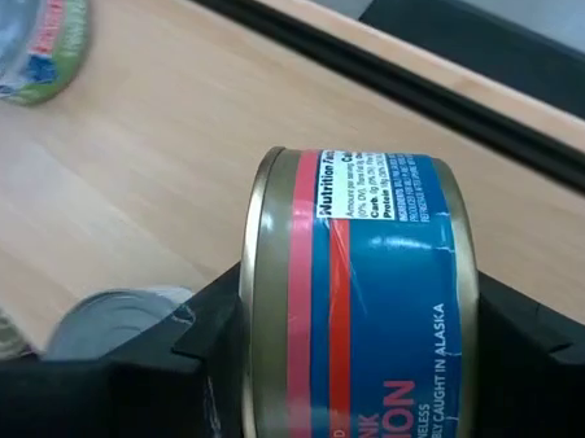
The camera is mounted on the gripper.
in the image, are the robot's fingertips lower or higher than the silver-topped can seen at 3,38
lower
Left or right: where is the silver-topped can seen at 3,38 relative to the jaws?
left
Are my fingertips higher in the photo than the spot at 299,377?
yes
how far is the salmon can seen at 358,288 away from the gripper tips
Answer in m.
around 0.032 meters
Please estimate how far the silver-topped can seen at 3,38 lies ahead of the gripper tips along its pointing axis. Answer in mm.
around 136 millimeters
